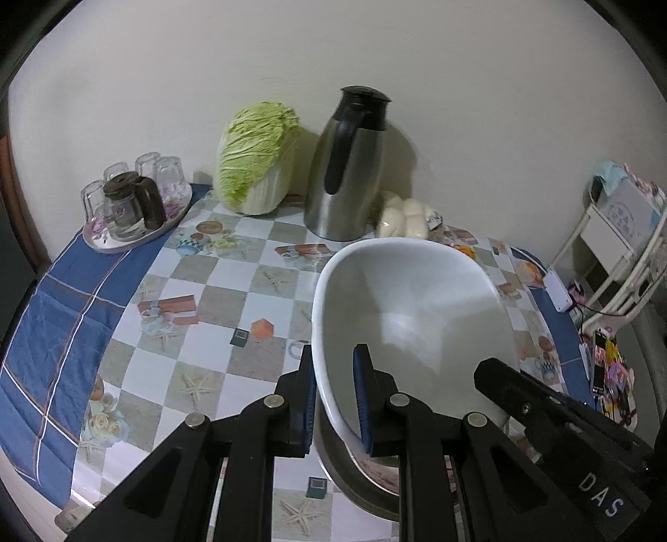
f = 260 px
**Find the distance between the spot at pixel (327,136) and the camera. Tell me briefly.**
Seen from the camera, the spot at pixel (327,136) lies at a depth of 13.8 inches.

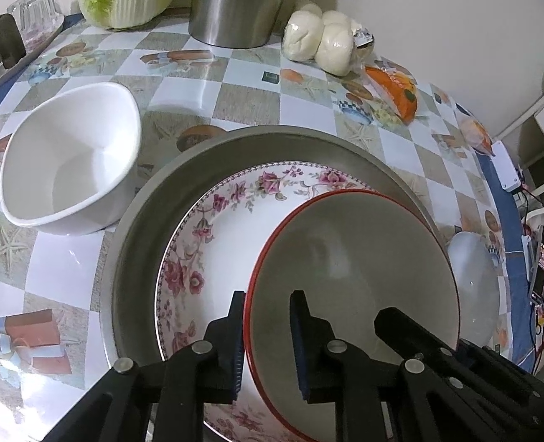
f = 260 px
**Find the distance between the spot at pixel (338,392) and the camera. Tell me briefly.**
Seen from the camera, the spot at pixel (338,392) lies at a depth of 2.4 inches.

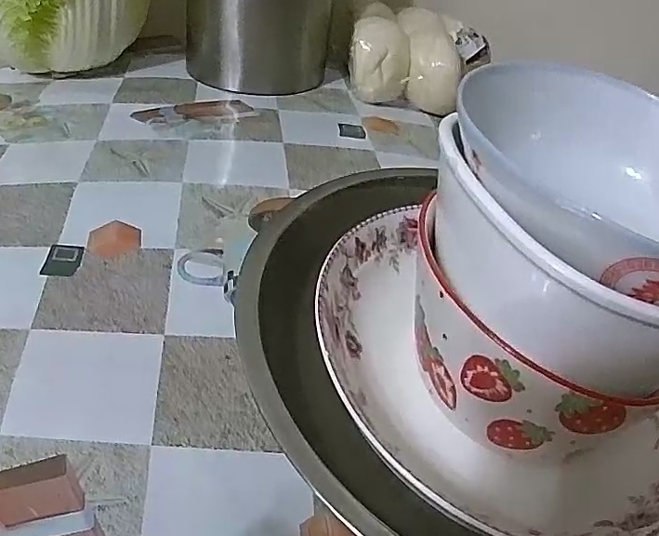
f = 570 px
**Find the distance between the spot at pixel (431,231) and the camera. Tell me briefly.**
Seen from the camera, the spot at pixel (431,231) lies at a depth of 7.7 inches.

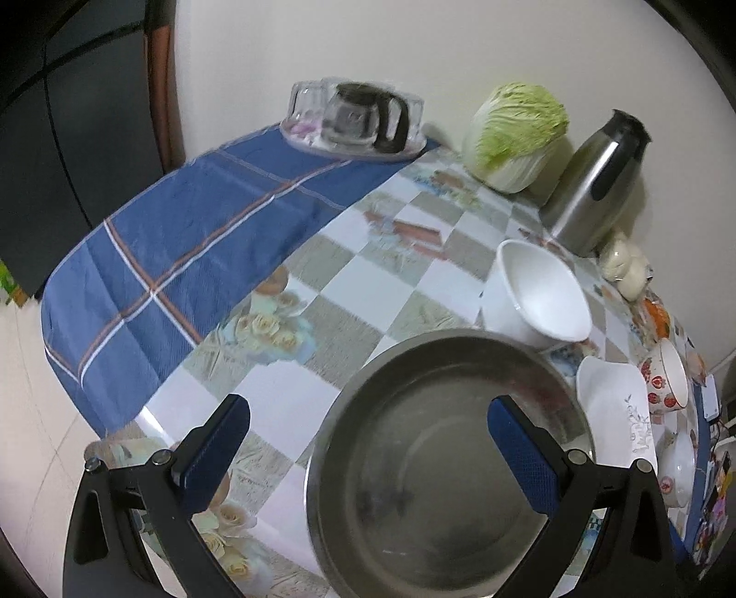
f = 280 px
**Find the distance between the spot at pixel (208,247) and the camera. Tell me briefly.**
Seen from the camera, the spot at pixel (208,247) lies at a depth of 9.8 inches.

